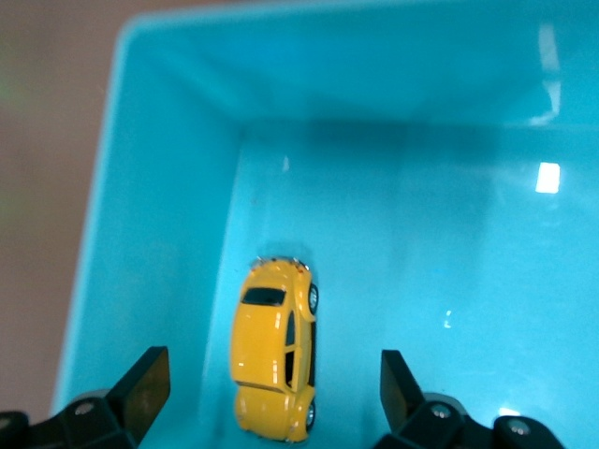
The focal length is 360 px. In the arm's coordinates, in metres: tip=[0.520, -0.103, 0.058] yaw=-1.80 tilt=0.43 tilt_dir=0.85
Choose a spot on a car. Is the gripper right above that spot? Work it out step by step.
Car: at (275, 364)
Where the gripper would land: (321, 330)
Offset right in the image ≈ -0.015 m
Offset up in the image ≈ -0.013 m
Image right, in the arm's axes = (cos(yaw), sin(yaw)) = (cos(-1.80), sin(-1.80)) = (-0.227, -0.974)
Image up, in the arm's axes = (-sin(yaw), cos(yaw)) = (0.974, -0.227)
Move = offset right × image right + offset up × image up = -0.015 × (-0.227, -0.974) + (-0.013) × (0.974, -0.227) = (-0.009, 0.018) m
Target = tip + move = (0.520, -0.103) + (-0.009, 0.018) = (0.511, -0.085) m
Distance to move = √((-0.009)² + 0.018²) = 0.02012 m
Lined up (within 0.02 m)? 0.02012 ≥ 0.02, so no
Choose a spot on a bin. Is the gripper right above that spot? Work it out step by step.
Bin: at (104, 224)
Where the gripper would land: (321, 330)
Offset right in the image ≈ -0.076 m
Offset up in the image ≈ 0.061 m
Image right, in the arm's axes = (cos(yaw), sin(yaw)) = (cos(-1.80), sin(-1.80)) = (-0.227, -0.974)
Image up, in the arm's axes = (-sin(yaw), cos(yaw)) = (0.974, -0.227)
Move = offset right × image right + offset up × image up = -0.076 × (-0.227, -0.974) + 0.061 × (0.974, -0.227) = (0.077, 0.060) m
Target = tip + move = (0.520, -0.103) + (0.077, 0.060) = (0.597, -0.043) m
Distance to move = √(0.077² + 0.060²) = 0.098 m
Lined up (within 0.02 m)? 0.098 ≥ 0.02, so no
